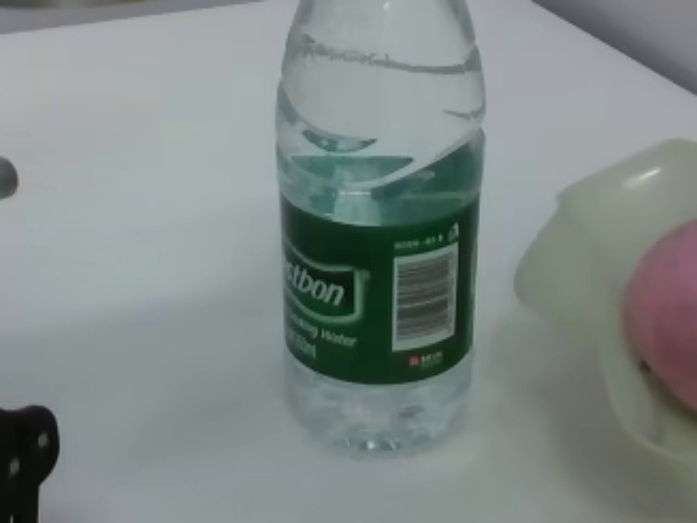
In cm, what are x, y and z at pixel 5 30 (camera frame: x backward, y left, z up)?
(-76.1, 20.2, 13.5)

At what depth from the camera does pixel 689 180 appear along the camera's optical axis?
45.7 cm

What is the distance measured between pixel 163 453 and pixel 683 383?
16.0cm

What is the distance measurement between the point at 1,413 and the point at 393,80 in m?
0.14

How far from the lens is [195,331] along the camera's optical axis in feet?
1.50

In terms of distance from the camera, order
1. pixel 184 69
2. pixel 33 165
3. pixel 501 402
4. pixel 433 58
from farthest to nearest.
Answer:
pixel 184 69
pixel 33 165
pixel 501 402
pixel 433 58

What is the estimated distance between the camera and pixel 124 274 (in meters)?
0.49

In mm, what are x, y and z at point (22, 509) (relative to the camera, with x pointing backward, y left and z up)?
(-281, 72, -54)

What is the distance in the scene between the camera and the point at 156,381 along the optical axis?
43.1 centimetres

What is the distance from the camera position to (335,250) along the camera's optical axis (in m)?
0.36

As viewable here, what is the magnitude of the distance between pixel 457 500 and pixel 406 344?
4.8cm

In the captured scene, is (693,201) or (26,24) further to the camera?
(26,24)

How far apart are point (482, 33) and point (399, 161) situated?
40.3 centimetres

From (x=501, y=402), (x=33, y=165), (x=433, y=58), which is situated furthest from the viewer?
(x=33, y=165)

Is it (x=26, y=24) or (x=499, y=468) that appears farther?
(x=26, y=24)

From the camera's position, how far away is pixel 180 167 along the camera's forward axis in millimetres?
580

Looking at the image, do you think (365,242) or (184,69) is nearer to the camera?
(365,242)

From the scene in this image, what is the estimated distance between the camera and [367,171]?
349 millimetres

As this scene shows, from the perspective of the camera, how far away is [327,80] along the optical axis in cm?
34.6

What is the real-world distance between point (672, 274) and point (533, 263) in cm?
4.2

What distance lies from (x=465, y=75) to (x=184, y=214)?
212mm

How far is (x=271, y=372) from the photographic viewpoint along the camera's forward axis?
17.14 inches

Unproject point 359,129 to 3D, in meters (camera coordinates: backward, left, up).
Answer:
(-0.346, -0.003, 0.035)
